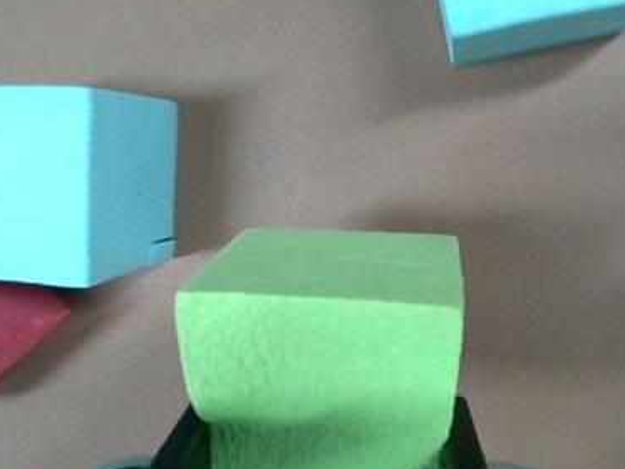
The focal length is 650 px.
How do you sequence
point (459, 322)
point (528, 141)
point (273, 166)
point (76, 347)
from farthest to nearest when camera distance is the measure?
point (76, 347) → point (273, 166) → point (528, 141) → point (459, 322)

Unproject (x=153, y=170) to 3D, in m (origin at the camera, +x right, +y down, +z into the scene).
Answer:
(-0.055, -0.023, 0.233)

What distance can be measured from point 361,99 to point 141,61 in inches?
3.38

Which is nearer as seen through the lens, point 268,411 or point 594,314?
point 268,411

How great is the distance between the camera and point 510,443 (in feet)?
0.78

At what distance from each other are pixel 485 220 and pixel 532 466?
3.67 inches

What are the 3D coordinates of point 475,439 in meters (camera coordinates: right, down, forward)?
(0.035, 0.043, 0.137)

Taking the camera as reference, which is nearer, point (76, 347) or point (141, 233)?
point (141, 233)

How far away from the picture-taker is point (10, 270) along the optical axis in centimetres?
20.2

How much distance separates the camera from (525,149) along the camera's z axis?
223mm

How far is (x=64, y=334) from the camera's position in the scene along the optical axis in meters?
0.27

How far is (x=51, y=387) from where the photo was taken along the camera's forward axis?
10.86 inches

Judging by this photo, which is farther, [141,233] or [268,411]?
[141,233]

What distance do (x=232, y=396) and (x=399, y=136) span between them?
0.12 meters

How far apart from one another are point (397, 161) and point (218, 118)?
70 millimetres

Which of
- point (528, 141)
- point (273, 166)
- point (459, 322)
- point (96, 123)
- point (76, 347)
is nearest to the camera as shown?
point (459, 322)

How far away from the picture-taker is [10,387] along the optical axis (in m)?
0.28

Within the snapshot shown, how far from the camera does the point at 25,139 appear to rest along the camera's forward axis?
19.6cm

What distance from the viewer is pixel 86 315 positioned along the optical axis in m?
0.27

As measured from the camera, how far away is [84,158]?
0.19 m

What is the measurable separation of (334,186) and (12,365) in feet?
0.50

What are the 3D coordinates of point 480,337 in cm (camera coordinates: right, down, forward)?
(6.2, 3.8, 23.5)

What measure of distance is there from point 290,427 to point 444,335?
1.54 inches
